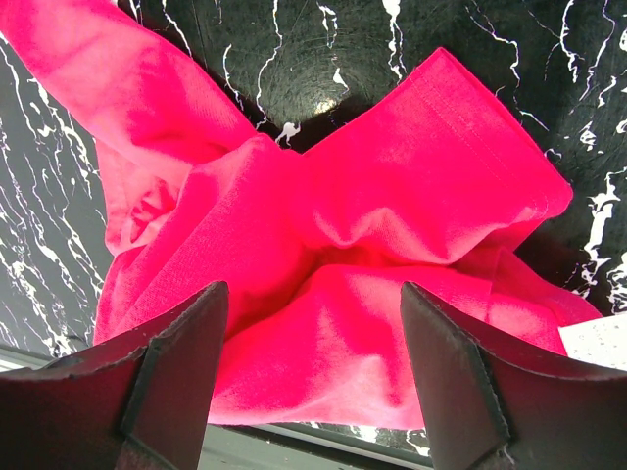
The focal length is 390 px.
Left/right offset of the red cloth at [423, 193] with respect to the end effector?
Roughly 0.060 metres to the right for the red cloth.
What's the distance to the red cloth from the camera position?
About 0.209 metres from the camera.
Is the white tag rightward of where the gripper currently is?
yes
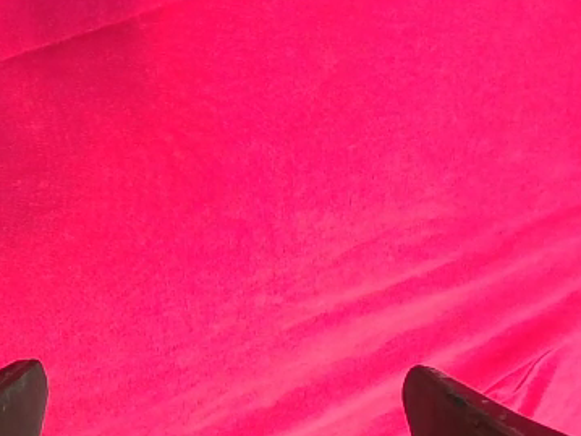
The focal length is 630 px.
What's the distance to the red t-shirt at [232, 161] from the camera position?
About 0.191 metres from the camera.
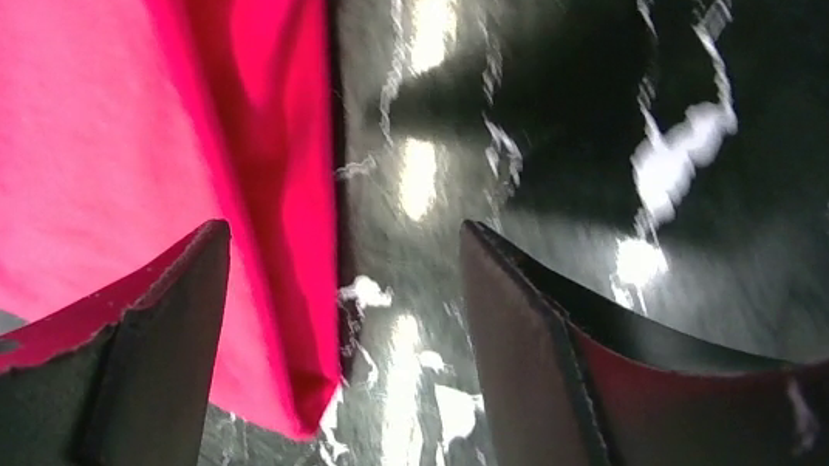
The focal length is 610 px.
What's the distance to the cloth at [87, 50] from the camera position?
About 0.159 metres from the camera.
